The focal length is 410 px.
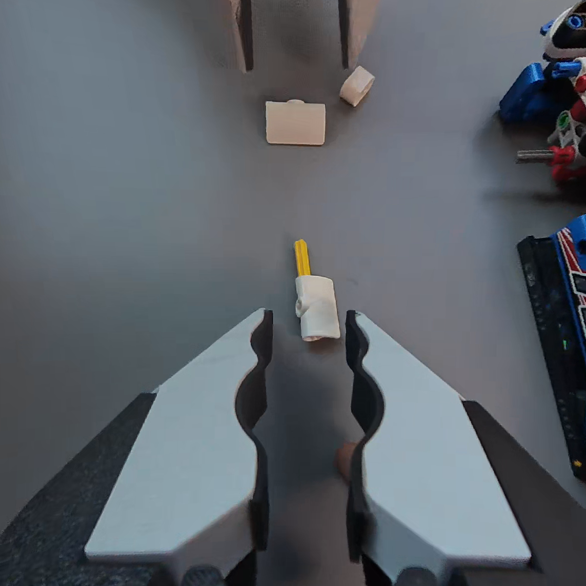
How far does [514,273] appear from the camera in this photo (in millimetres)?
171

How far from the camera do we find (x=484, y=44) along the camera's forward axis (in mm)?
206

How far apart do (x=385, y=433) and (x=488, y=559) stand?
2.9 cm

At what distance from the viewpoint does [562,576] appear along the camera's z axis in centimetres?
5.3

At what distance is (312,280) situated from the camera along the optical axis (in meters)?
0.158

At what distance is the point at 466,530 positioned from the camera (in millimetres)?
60

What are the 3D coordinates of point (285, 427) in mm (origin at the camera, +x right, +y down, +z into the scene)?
(-2, 51, 147)

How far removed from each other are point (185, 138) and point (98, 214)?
0.047 meters

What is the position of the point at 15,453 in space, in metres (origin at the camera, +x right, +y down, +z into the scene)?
(-0.094, 0.056, 0.139)

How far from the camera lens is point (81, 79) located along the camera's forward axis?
0.186m

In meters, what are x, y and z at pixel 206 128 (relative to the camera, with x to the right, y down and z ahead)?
(-0.034, -0.065, 0.183)

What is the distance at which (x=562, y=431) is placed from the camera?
0.497 feet

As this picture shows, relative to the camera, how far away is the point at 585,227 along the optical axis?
153 mm

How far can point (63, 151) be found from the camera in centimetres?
17.6
